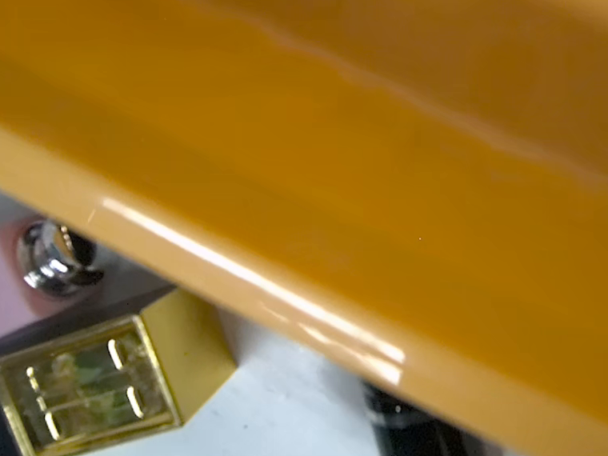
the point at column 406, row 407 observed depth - 10 centimeters.
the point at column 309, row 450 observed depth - 13 centimeters.
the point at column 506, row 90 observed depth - 9 centimeters.
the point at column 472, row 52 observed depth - 9 centimeters.
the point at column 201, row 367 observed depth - 12 centimeters.
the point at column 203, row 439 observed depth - 14 centimeters.
